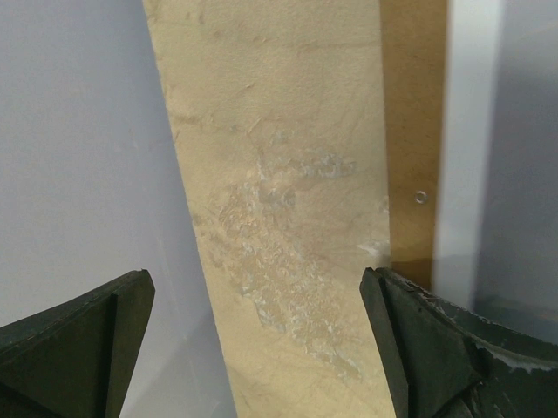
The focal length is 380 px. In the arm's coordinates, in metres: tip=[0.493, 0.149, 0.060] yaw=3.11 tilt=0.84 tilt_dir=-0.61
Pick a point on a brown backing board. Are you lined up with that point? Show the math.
Brown backing board: at (414, 17)
Going straight down, the gripper lands at: (316, 244)
Offset right in the image ~ 0.035 m
Offset up in the image ~ 0.091 m
Image right, in the arm's axes = (cos(yaw), sin(yaw)) = (cos(3.11), sin(3.11)) = (-1.000, 0.032)
Image up, in the arm's axes = (-sin(yaw), cos(yaw)) = (-0.032, -1.000)
Move = offset right * image right + offset up * image up = 0.035 * (-1.000, 0.032) + 0.091 * (-0.032, -1.000) = (-0.038, -0.090) m
New position = tip + move = (0.493, 0.149) + (-0.038, -0.090) = (0.455, 0.059) m
Distance to move = sqrt((-0.038)**2 + (-0.090)**2) = 0.098 m
Lined up (within 0.02 m)? 0.098 >= 0.02, so no
